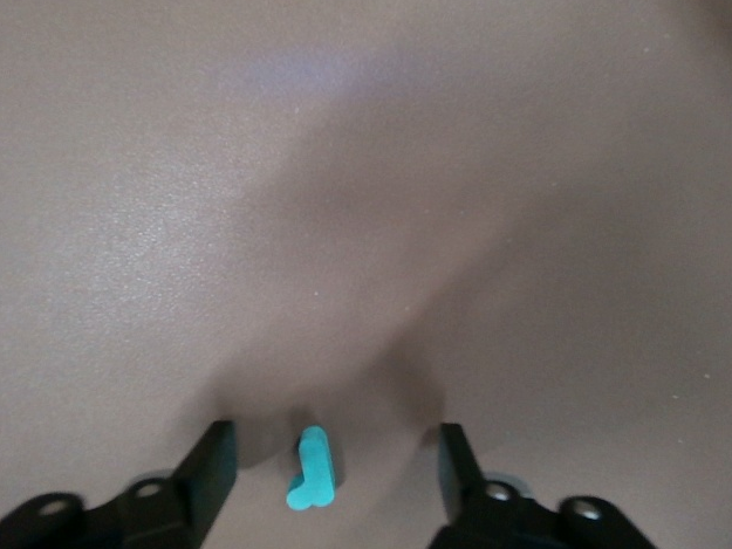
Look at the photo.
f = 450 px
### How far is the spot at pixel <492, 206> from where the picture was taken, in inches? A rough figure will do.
Close to 6 in.

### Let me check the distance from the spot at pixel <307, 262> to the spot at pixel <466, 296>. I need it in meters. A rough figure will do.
It's about 0.05 m.

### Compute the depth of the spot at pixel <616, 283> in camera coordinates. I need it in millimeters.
Its depth is about 150 mm.

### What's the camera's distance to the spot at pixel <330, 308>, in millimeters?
149 mm.

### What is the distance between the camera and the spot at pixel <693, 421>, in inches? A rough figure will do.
It's roughly 6 in from the lens.

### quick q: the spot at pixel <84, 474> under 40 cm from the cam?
Yes

